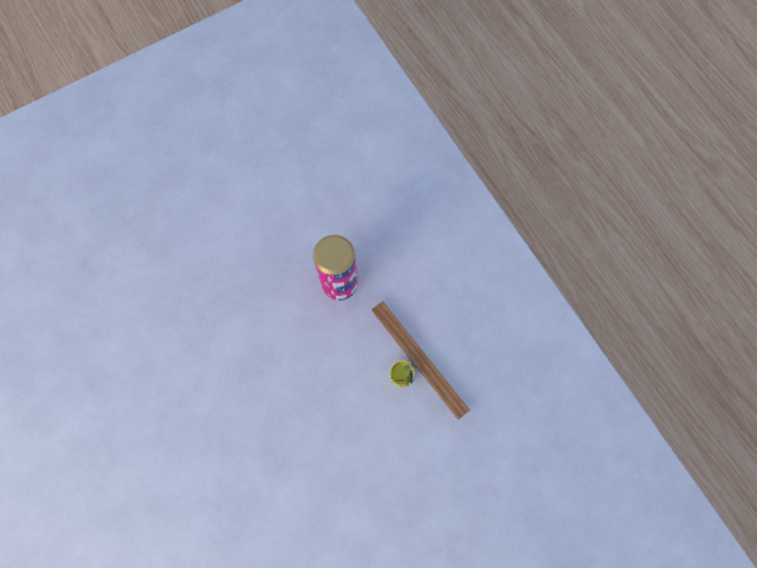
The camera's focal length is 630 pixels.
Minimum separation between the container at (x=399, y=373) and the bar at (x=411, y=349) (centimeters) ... 0.5
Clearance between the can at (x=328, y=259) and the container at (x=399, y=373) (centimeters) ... 11.7
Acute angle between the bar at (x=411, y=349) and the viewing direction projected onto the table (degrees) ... 38
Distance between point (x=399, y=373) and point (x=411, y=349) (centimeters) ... 3.7
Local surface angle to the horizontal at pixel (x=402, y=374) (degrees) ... 0
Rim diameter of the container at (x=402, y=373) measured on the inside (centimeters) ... 3.3
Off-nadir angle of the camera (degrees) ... 16
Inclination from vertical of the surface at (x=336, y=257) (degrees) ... 90
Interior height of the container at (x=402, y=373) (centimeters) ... 2.0
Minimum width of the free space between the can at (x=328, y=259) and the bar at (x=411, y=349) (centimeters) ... 3.5
